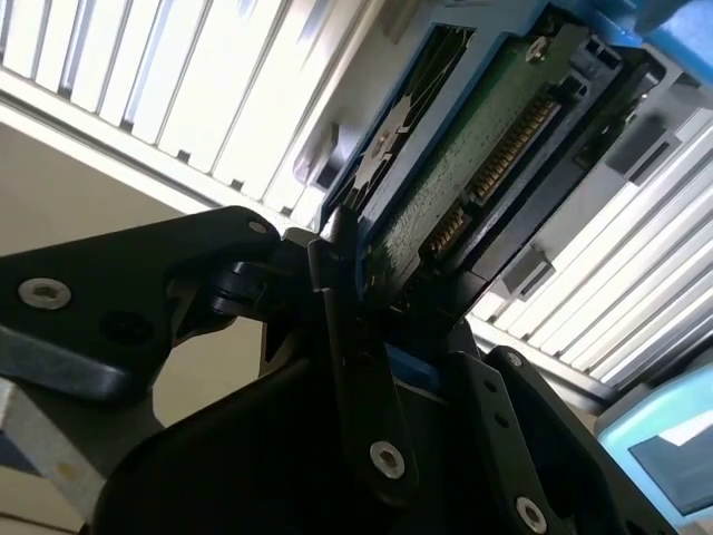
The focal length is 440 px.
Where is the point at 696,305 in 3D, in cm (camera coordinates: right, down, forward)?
(29.4, 3.5, 37.5)

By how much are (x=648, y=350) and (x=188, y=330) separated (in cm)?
43.5

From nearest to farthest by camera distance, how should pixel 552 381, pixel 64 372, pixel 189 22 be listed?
pixel 64 372, pixel 189 22, pixel 552 381

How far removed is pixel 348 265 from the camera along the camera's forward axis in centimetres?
12.2

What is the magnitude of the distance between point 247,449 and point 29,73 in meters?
0.33

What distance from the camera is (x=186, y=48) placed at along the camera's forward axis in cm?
27.4

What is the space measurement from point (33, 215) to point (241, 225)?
31.7 centimetres

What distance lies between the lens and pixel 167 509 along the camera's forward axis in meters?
0.06

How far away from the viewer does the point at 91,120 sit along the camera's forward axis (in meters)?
0.30

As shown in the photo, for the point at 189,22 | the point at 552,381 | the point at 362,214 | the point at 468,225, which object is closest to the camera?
the point at 468,225

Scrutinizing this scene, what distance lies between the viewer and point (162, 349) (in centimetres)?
7.2

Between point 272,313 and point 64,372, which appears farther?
point 272,313

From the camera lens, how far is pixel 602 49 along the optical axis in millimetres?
88

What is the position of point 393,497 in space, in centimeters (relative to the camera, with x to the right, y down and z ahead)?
(0.6, 3.3, 6.3)

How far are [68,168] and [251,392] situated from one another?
31.9cm

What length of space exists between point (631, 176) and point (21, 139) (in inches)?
16.44

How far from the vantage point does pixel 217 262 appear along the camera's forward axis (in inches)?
3.92

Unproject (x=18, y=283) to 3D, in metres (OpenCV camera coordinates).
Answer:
(-0.053, 0.003, 0.069)

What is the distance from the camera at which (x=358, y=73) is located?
0.911 ft

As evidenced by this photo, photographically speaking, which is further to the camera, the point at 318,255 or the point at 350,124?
the point at 350,124

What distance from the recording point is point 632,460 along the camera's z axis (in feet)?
1.40

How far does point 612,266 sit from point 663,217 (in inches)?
2.00

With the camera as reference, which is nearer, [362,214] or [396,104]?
[362,214]
